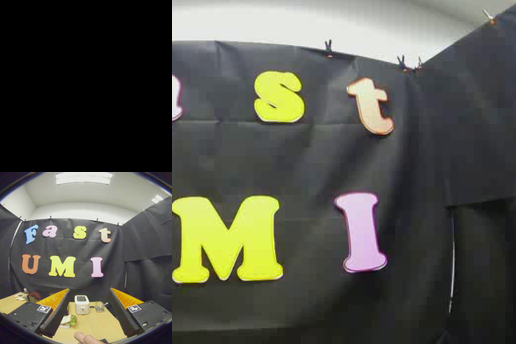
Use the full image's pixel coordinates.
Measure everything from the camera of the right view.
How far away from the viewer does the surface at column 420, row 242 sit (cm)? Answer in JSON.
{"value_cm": 109}
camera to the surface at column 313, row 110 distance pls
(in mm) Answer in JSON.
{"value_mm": 1132}
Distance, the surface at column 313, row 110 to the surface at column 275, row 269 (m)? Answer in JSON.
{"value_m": 0.64}
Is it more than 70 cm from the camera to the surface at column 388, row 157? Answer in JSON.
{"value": true}
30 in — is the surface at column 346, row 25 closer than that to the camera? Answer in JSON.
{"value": false}
